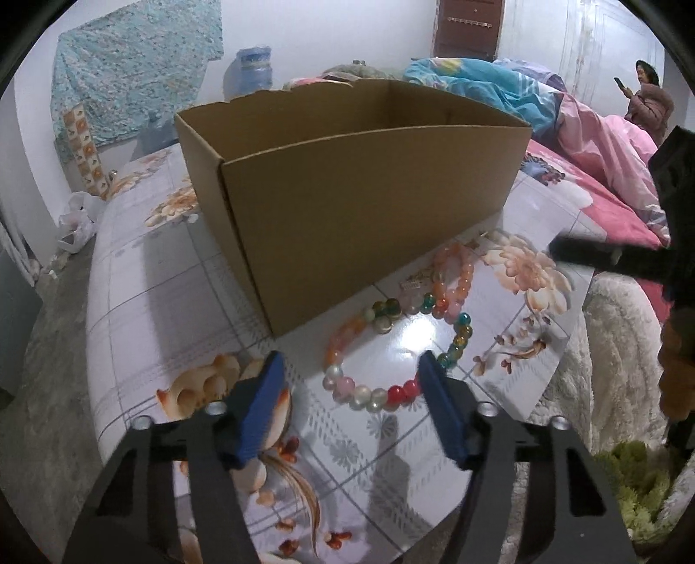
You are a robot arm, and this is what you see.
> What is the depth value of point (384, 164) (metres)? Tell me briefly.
Point (384, 164) sits about 0.110 m away.
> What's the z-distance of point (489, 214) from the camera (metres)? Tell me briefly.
About 0.250 m from the camera.
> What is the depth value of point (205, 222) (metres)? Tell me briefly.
The camera is 0.232 m from point (205, 222).
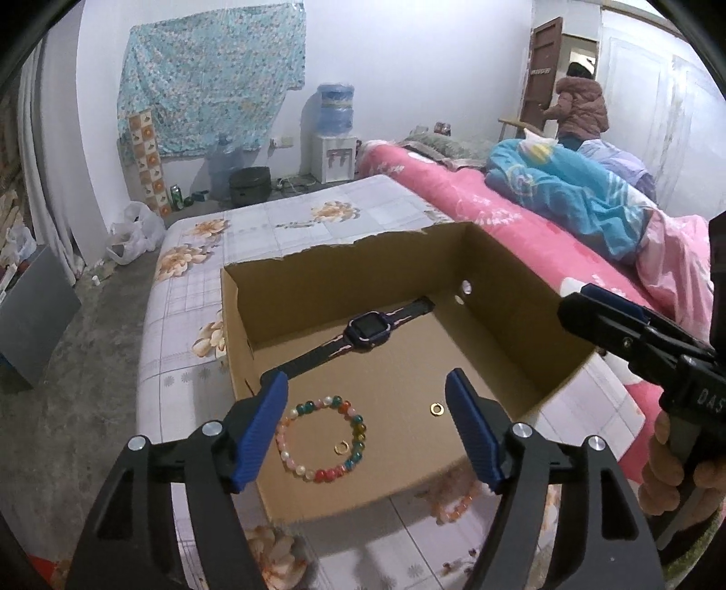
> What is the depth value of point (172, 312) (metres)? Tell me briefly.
Point (172, 312) sits about 0.324 m away.
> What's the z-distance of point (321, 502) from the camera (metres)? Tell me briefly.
About 0.191 m from the camera.
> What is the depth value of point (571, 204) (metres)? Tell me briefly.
The camera is 0.515 m from point (571, 204).
